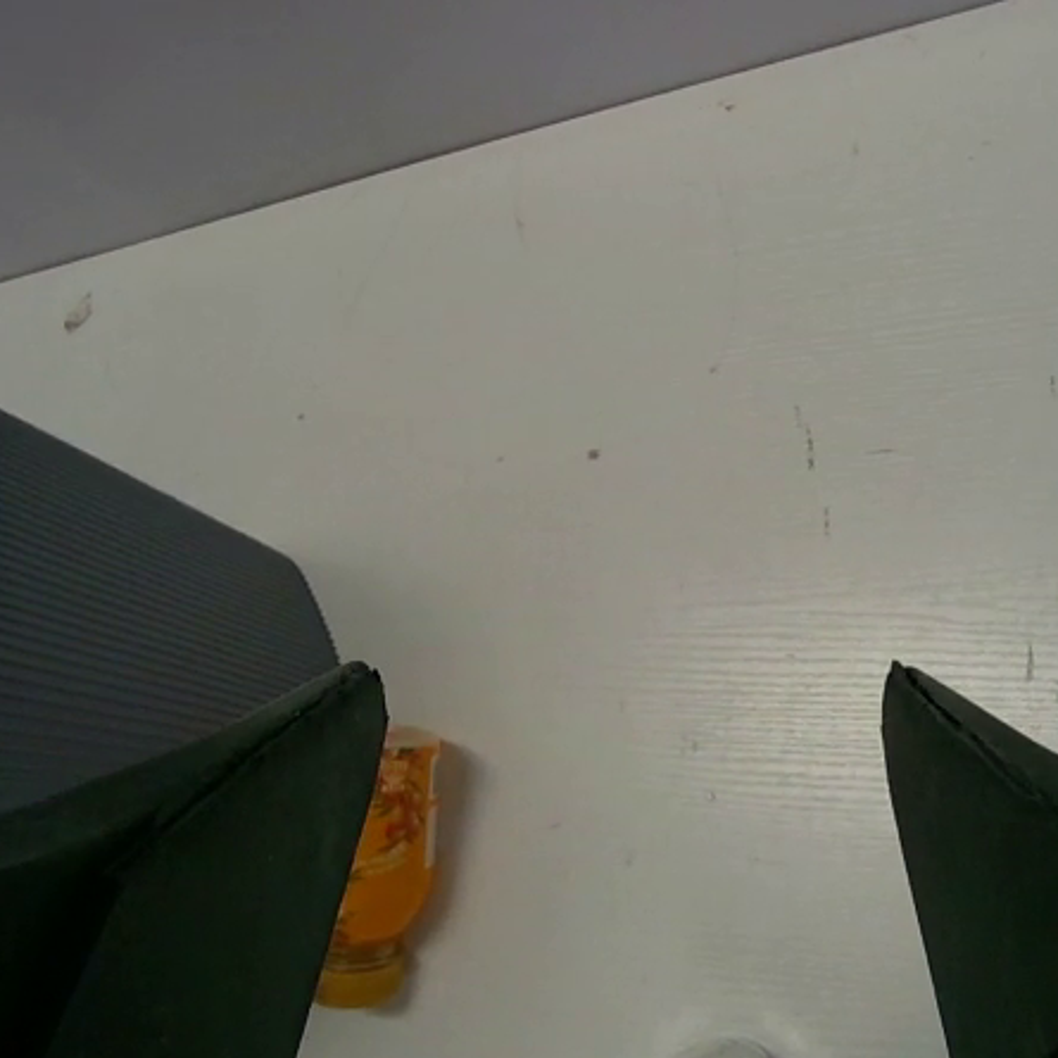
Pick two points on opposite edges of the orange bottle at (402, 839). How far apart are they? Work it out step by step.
Real size ≈ 12.1 cm
Edge pixels: (356, 1007), (432, 735)
Apparent size = sqrt((432 - 356)^2 + (1007 - 735)^2) = 282 px
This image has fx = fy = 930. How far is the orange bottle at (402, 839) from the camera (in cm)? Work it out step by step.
Depth = focal length * real size / apparent size = 930 * 12.1 / 282 = 39.9 cm
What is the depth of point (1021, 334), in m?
0.403
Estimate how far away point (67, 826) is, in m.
0.083
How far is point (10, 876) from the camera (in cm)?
6.7
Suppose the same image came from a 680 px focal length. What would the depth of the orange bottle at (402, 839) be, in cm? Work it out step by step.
Depth = focal length * real size / apparent size = 680 * 12.1 / 282 = 29.2 cm
